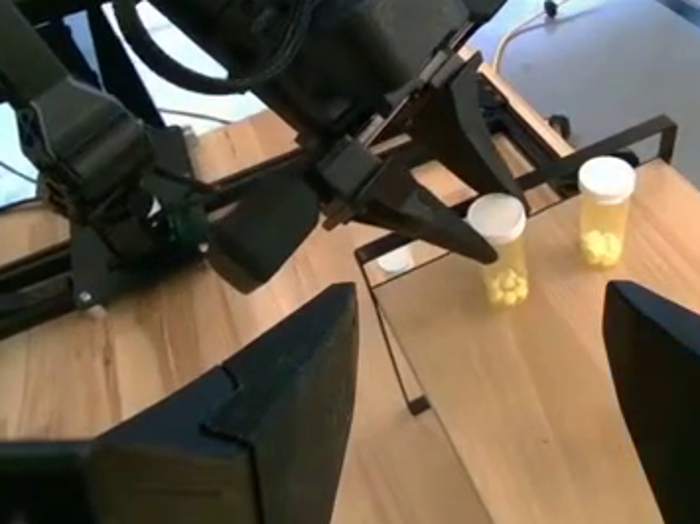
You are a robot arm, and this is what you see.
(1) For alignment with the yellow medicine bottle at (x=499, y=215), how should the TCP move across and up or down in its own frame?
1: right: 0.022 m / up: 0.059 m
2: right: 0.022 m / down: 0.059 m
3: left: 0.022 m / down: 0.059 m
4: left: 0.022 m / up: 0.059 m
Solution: 2: right: 0.022 m / down: 0.059 m
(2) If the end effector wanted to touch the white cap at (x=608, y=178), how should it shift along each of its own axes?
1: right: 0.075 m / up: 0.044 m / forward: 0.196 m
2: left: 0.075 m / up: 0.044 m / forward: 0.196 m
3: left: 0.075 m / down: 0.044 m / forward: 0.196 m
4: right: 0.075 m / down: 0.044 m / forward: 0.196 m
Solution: 4: right: 0.075 m / down: 0.044 m / forward: 0.196 m
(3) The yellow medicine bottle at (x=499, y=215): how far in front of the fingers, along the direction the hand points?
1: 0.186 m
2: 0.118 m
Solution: 1: 0.186 m
